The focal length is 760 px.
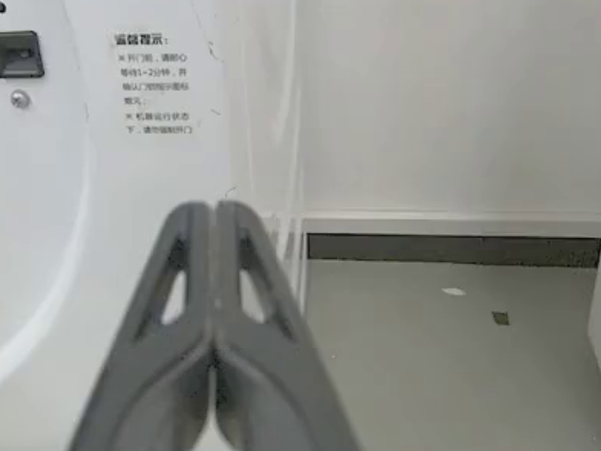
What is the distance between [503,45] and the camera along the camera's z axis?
0.819 metres

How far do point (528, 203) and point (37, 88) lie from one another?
703 mm

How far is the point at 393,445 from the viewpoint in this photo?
0.750 meters

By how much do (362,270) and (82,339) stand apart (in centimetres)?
61.7

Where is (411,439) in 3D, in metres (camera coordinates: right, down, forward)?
(0.104, 0.205, 0.757)

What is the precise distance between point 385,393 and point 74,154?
0.536 meters

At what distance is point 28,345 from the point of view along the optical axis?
0.404 metres

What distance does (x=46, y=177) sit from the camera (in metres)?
0.363

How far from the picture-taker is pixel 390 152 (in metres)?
0.902

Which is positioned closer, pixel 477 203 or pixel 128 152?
pixel 128 152

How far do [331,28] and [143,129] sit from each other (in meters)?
0.538

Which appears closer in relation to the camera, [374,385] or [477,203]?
[374,385]

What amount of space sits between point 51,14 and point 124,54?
4.4 centimetres

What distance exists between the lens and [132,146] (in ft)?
1.075

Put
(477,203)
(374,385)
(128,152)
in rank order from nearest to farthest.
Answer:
(128,152) < (374,385) < (477,203)

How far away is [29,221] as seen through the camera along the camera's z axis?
0.379 m

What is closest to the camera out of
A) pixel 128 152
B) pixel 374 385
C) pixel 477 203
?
pixel 128 152

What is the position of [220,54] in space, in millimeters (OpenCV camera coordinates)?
(-33, -70, 303)

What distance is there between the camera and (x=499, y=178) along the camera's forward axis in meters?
0.908

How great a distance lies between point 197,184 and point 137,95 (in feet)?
0.160

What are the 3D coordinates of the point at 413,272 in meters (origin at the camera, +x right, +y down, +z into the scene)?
(0.138, 0.057, 0.975)

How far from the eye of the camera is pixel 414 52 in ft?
2.730
